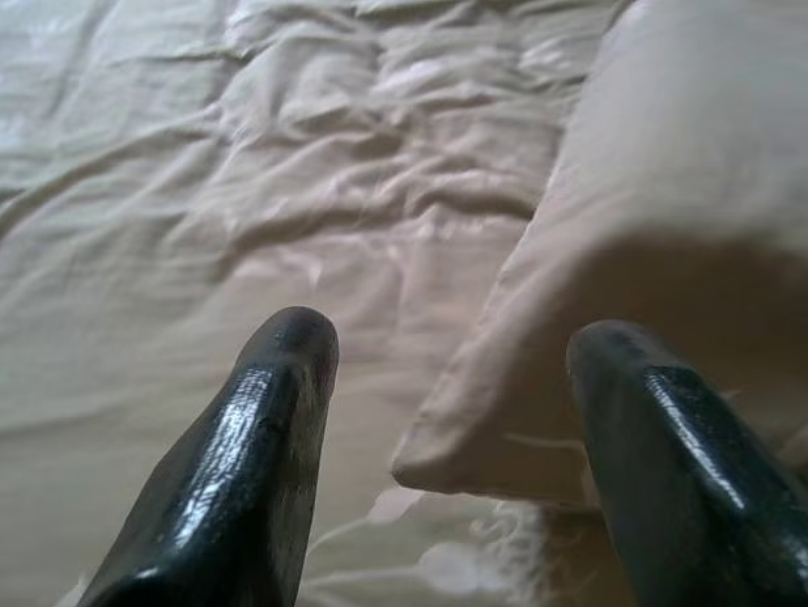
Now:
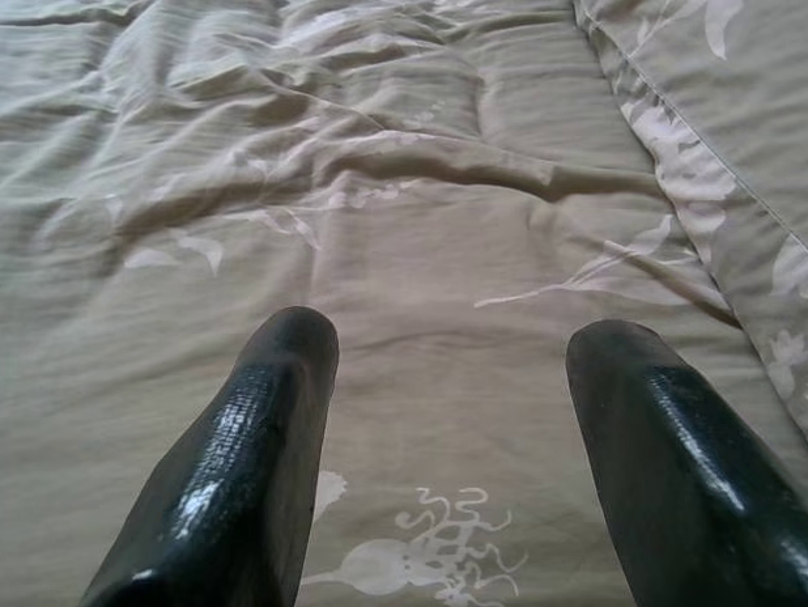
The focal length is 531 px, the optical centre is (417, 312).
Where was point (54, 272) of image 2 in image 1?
[175, 275]
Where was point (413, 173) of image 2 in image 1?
[497, 210]
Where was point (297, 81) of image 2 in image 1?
[394, 121]
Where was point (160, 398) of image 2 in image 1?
hidden
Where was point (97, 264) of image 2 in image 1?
[211, 272]
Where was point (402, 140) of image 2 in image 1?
[489, 181]
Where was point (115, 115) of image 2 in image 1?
[231, 142]
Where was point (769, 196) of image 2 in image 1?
out of view
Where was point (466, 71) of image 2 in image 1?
[548, 120]
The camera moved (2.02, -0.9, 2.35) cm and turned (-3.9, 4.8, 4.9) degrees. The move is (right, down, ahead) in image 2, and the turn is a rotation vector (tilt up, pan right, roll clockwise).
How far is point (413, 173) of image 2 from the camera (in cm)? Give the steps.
In image 1: (497, 210)
Lens distortion: small
With the camera's turn undone = (497, 210) rotated by (3.9, -4.8, -4.9) degrees = (442, 168)
Shift in x = 442 − 413 = 29 px
Pixels from centre = 442 − 417 = 25 px
Depth = (focal length × move right − pixels from centre × move ahead) / shift = (531 × 2.02 − 25 × 2.35) / 29 = (1072.62 − 58.75) / 29 = 1013.87 / 29 = 35.0 cm
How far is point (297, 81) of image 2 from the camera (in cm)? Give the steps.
In image 1: (394, 121)
Lens distortion: small
With the camera's turn undone = (394, 121) rotated by (3.9, -4.8, -4.9) degrees = (329, 82)
Shift in x = 329 − 297 = 32 px
Pixels from centre = 329 − 417 = -88 px
Depth = (focal length × move right − pixels from centre × move ahead) / shift = (531 × 2.02 − (-88) × 2.35) / 32 = (1072.62 − (-206.8)) / 32 = 1279.42 / 32 = 40.0 cm
